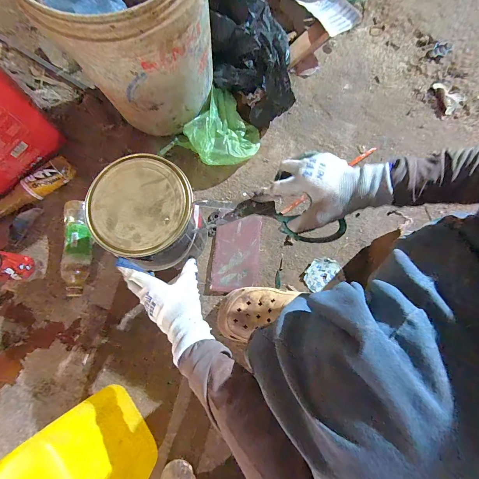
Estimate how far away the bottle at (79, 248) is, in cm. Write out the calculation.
Endpoints: (79, 200), (74, 296)
Actual size ≈ 21.4 cm
Size in the image = √((79 - 74)² + (296 - 200)²) = 96 px
Focal length ≈ 260 px
Depth = focal length · actual size / size in the image = 260 · 21.4 / 96 = 58.0 cm
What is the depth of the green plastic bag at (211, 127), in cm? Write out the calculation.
Endpoints: (220, 88), (164, 156)
Actual size ≈ 21.5 cm
Size in the image = √((220 - 164)² + (156 - 88)²) = 88 px
Depth = focal length · actual size / size in the image = 260 · 21.5 / 88 = 63.5 cm
